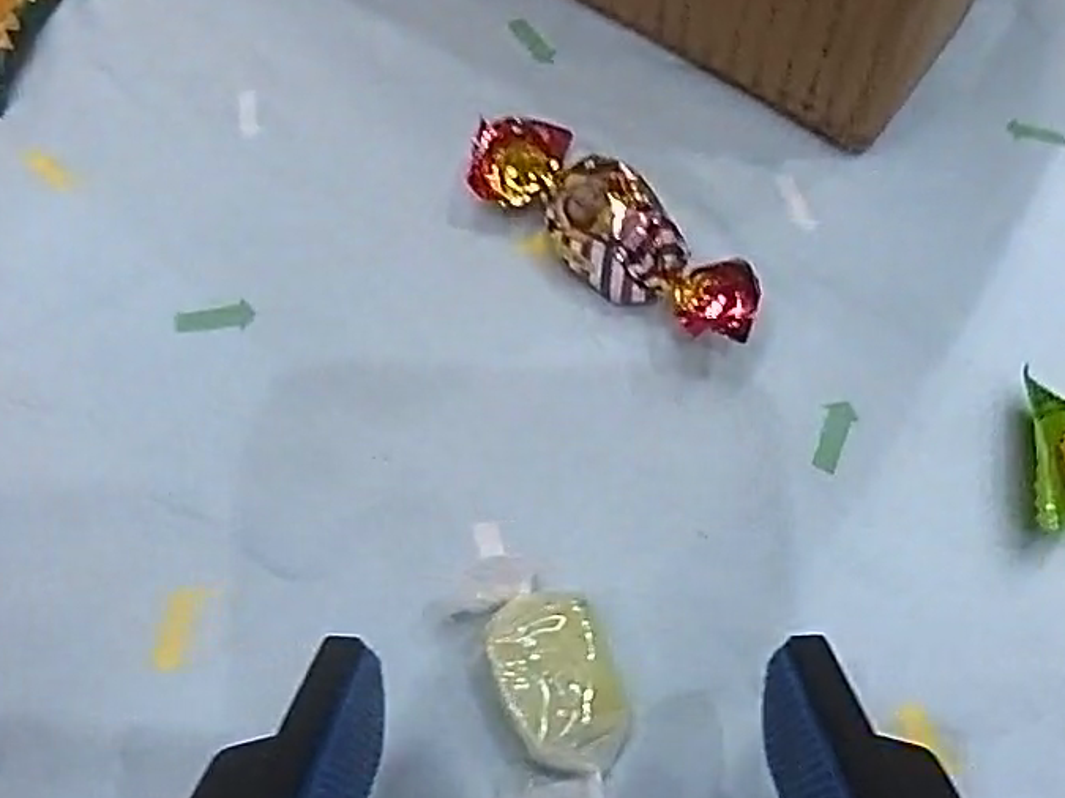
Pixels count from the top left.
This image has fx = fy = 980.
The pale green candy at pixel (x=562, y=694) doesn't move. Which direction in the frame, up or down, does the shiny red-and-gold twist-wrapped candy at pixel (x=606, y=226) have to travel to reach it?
down
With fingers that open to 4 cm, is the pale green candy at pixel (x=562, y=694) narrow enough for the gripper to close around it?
yep
